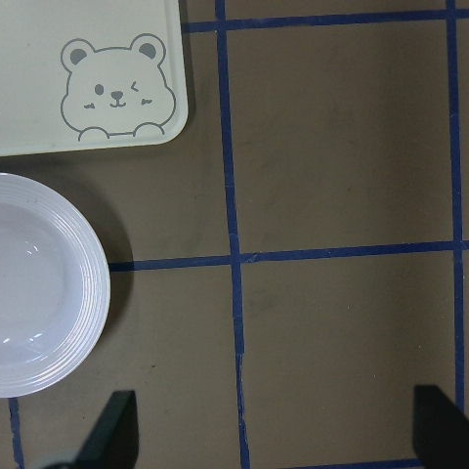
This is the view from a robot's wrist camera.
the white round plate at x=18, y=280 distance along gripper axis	0.31 metres
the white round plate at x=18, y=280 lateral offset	left by 0.24 metres
